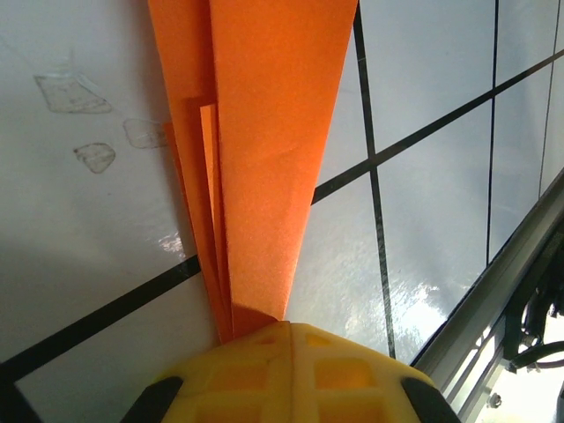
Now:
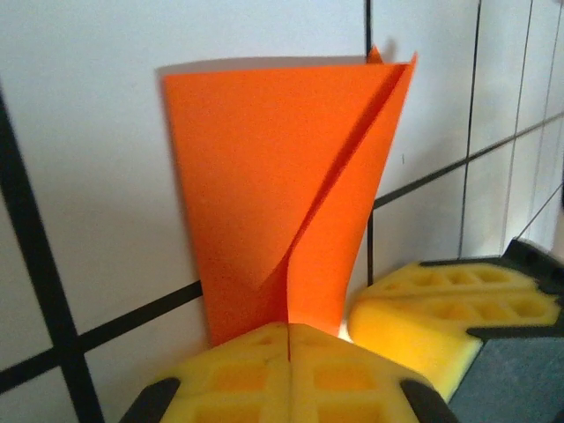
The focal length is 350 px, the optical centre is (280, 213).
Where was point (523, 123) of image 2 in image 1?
out of view
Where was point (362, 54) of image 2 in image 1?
out of view
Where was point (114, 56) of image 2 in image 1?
out of view
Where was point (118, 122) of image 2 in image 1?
out of view
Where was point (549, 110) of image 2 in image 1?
out of view
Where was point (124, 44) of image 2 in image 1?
out of view
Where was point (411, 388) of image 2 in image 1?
on the gripper
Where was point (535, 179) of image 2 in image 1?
out of view
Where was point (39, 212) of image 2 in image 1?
out of view
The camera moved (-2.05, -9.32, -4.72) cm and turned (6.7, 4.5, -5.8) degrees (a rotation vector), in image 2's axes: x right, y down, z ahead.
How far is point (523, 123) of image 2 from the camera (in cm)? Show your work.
In image 1: out of view, so can't triangulate
Depth by eye ~ 27.2 cm
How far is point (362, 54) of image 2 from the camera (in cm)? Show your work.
In image 1: out of view, so can't triangulate
Depth by eye ~ 10.9 cm
